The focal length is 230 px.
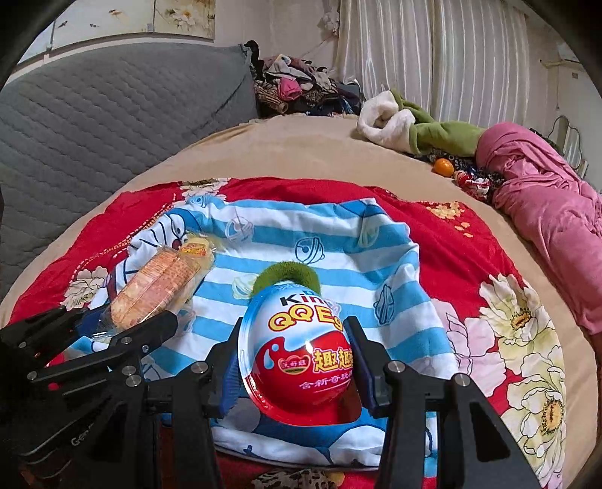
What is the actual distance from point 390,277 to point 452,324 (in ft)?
0.296

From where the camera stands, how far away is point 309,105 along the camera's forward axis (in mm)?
1349

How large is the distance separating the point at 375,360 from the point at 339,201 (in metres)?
0.259

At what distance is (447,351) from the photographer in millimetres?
128

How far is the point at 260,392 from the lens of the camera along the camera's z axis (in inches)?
3.22

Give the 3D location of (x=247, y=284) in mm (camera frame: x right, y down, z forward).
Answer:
(-55, 23, 243)

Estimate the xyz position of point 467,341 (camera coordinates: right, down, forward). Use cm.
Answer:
(17.1, 8.0, 17.9)

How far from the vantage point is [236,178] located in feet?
1.523

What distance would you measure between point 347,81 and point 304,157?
6.382ft

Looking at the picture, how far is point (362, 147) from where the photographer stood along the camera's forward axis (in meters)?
0.694

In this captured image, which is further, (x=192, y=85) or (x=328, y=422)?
(x=192, y=85)

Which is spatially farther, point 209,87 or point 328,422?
point 209,87

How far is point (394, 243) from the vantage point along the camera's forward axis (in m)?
0.213

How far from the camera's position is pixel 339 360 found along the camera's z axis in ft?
0.266

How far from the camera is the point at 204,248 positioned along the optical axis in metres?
0.251

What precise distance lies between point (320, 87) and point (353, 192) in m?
1.594

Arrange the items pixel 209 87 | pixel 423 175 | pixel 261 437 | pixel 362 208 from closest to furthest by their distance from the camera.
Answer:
pixel 261 437
pixel 362 208
pixel 423 175
pixel 209 87

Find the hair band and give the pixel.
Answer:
(286,276)
